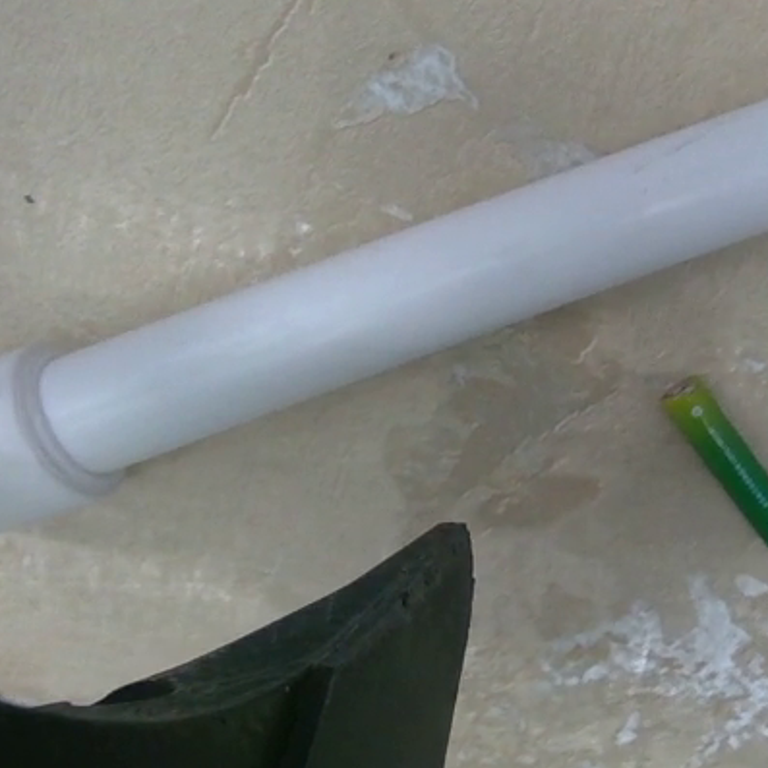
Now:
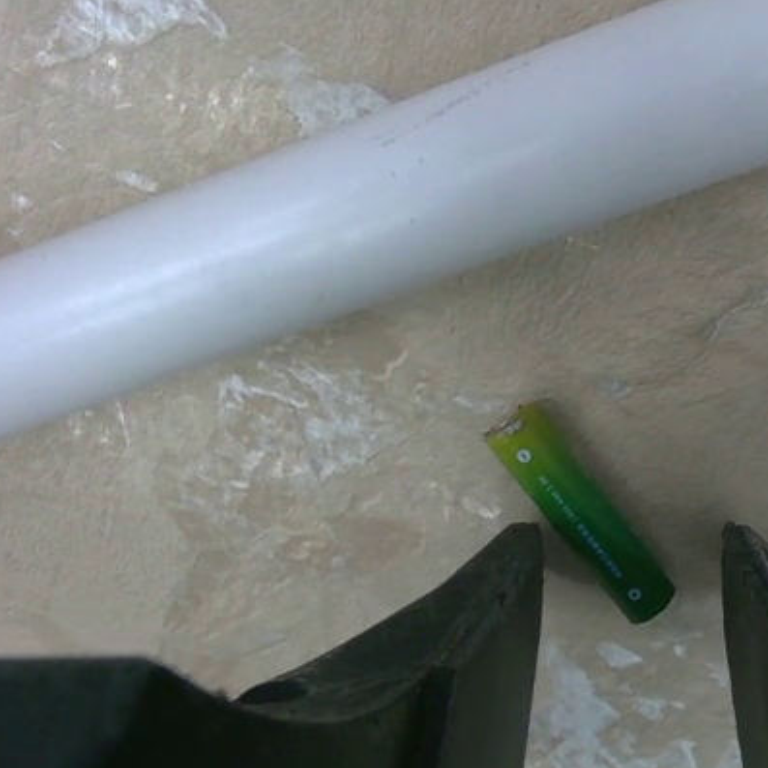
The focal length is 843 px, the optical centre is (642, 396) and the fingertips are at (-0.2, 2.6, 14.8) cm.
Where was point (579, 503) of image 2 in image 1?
[735, 450]
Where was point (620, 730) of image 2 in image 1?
[751, 652]
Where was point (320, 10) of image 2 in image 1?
[548, 90]
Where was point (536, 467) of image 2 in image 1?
[706, 420]
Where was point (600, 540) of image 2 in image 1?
[752, 477]
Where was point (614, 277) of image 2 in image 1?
[754, 281]
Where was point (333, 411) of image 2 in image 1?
[537, 389]
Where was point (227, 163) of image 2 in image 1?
[473, 198]
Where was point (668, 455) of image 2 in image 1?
out of view
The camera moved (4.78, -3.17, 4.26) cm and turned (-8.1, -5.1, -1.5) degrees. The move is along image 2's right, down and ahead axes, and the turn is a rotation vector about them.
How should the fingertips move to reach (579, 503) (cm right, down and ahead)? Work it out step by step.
Same point in image 1: (735, 450)
Lens distortion: small
Without the rotation = (735, 450) rotated by (8.1, 5.1, 1.5) degrees = (812, 334)
Shift in x = 812 - 579 = 233 px
Pixels from centre = 812 - 642 = 170 px
Depth = (focal length * move right - pixels from centre * move ahead) / shift = (843 * 4.78 - 170 * 4.26) / 233 = (4029.54 - 724.2) / 233 = 3305.34 / 233 = 14.2 cm
Right of the camera = (x - centre x) * depth / focal length = (579 - 642) * 14.2 / 843 = -1.1 cm
Down from the camera = (y - centre y) * depth / focal length = (503 - 396) * 14.2 / 843 = 1.8 cm
From the fingertips = (right, down, depth) - fingertips = (-1.1, 1.8, 14.2) - (-0.2, 2.6, 14.8) = (-0.9, -0.8, -0.6) cm
If I closed now, would that point be between the fingertips? maybe
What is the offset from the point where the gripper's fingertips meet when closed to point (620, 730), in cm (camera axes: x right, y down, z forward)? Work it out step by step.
Same point in image 1: (751, 652)
Lens distortion: small
Without the rotation = (751, 652) rotated by (8.1, 5.1, 1.5) degrees = (819, 533)
Shift in x = 819 - 620 = 199 px
Pixels from centre = 819 - 642 = 177 px
Depth = (focal length * move right - pixels from centre * move ahead) / shift = (843 * 4.78 - 177 * 4.26) / 199 = (4029.54 - 754.02) / 199 = 3275.52 / 199 = 16.5 cm
Right of the camera = (x - centre x) * depth / focal length = (620 - 642) * 16.5 / 843 = -0.4 cm
Down from the camera = (y - centre y) * depth / focal length = (730 - 396) * 16.5 / 843 = 6.5 cm
From the fingertips = (right, down, depth) - fingertips = (-0.4, 6.5, 16.5) - (-0.2, 2.6, 14.8) = (-0.2, 3.9, 1.7) cm
If I closed now, would that point be between the fingertips? no
